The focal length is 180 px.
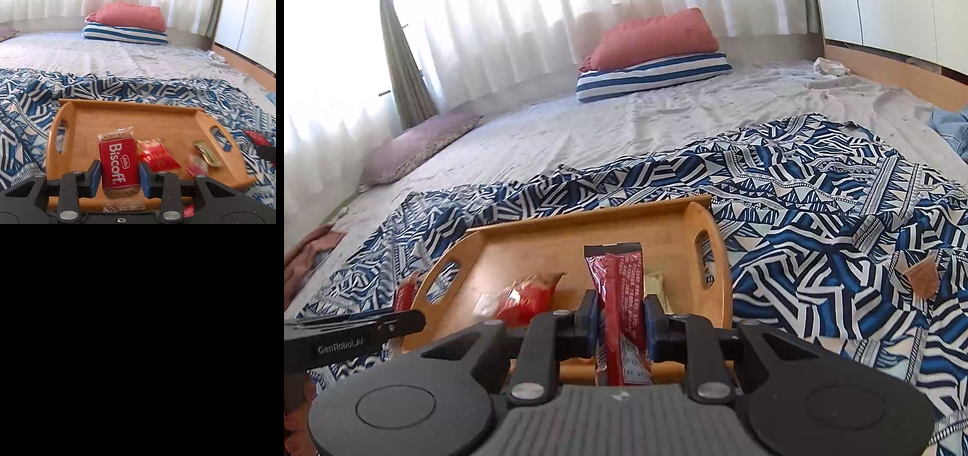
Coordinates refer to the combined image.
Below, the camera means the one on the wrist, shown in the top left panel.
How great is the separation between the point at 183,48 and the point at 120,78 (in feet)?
3.183

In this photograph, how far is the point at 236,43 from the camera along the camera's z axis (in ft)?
4.074

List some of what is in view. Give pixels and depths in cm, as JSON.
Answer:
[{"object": "wooden tray", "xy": [178, 124], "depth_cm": 40.9}, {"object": "Biscoff packet", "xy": [117, 163], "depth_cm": 14.8}, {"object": "small blurred pink sweet", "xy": [196, 165], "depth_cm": 26.5}, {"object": "puffy red pouch", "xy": [156, 156], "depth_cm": 25.6}, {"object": "flat olive-gold sachet", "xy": [206, 153], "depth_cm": 31.8}, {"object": "striped pillow", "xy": [124, 33], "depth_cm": 116.3}]

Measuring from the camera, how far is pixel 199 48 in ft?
5.600

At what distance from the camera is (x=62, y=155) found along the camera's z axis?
9.57 inches

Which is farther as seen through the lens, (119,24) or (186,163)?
(119,24)

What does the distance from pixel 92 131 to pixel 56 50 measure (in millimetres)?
681

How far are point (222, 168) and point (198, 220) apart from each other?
11.98 inches

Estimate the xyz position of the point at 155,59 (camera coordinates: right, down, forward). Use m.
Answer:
(0.096, -0.284, 0.914)

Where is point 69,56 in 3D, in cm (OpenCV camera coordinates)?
(-31.0, -26.2, 74.1)

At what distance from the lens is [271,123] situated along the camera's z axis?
0.550 meters

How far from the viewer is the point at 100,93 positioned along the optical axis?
1.536ft

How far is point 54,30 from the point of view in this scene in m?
1.332

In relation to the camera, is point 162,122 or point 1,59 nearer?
point 162,122

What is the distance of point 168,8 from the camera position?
4.812 ft

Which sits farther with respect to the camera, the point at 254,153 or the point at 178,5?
the point at 178,5

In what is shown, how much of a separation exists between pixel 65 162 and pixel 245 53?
1.449m

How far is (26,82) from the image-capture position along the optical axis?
0.449m
